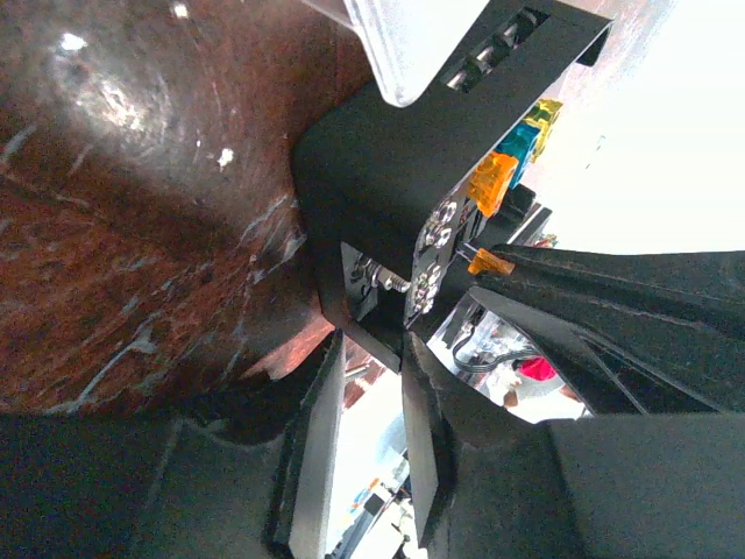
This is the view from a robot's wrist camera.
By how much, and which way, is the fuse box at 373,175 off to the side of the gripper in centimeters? right by 0.6 cm
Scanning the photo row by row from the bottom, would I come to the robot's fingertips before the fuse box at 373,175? yes
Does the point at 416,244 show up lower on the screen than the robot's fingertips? no
